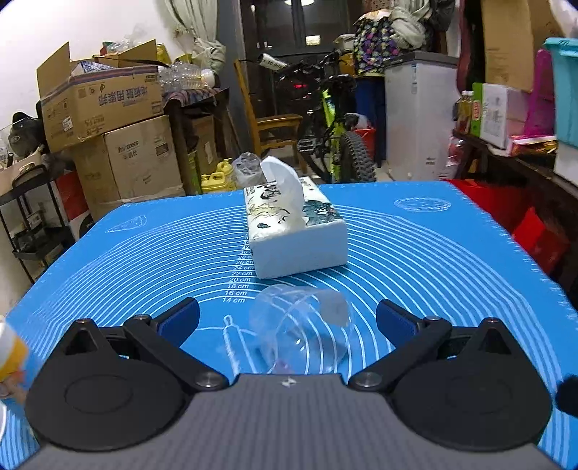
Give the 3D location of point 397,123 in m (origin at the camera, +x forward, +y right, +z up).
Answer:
(1.432, 0.653, 0.677)

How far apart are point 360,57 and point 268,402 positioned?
6.712 ft

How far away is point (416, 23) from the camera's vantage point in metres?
1.178

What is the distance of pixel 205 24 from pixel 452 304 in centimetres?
200.3

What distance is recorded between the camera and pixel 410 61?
1022mm

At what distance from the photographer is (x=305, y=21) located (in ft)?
7.485

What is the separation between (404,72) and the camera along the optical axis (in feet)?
3.802

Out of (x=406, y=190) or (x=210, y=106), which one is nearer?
(x=406, y=190)

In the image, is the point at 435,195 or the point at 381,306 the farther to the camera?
the point at 435,195

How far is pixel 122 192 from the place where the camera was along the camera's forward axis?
2.694 ft

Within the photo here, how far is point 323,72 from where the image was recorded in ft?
3.835

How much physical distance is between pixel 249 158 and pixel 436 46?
1.629 meters

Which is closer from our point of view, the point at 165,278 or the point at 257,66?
the point at 165,278

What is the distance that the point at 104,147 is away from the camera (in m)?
0.719

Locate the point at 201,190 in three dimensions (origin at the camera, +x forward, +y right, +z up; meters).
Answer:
(1.383, -0.471, 0.246)

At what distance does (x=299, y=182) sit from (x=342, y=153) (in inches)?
22.71

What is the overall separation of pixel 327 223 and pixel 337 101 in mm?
827

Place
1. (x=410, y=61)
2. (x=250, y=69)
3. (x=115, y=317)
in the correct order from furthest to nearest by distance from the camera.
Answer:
(x=250, y=69) > (x=410, y=61) > (x=115, y=317)

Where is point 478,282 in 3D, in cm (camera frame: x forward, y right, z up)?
(21.1, 18.3, -4.4)

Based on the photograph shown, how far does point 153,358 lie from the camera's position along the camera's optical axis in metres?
0.067

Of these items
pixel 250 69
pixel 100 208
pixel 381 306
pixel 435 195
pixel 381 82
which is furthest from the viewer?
pixel 250 69

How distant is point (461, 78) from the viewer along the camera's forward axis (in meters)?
0.827

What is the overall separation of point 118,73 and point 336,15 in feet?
8.479
